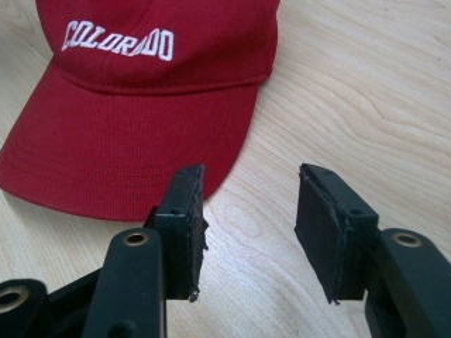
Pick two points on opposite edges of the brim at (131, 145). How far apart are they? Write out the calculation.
True size ≈ 14.9 cm
Endpoints: (11, 132), (236, 158)
Apparent size = √((236 - 11)² + (158 - 132)²) = 226 px
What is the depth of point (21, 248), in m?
0.17
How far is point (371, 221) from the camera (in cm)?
7.1
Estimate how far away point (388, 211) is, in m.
0.16
